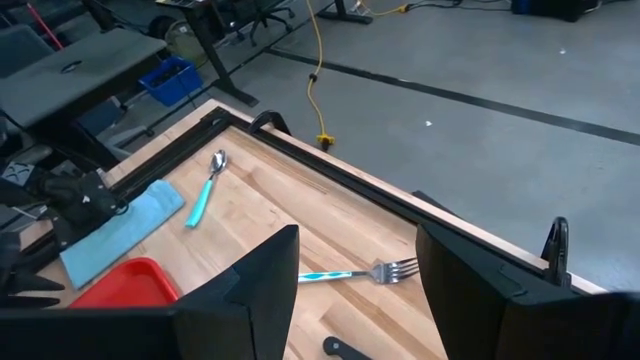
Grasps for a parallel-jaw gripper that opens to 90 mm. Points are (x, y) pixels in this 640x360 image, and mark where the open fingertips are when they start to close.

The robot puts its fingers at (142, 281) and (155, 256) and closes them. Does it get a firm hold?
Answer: Yes

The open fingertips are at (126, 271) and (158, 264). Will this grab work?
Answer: No

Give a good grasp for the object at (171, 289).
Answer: [[134, 285], [148, 252]]

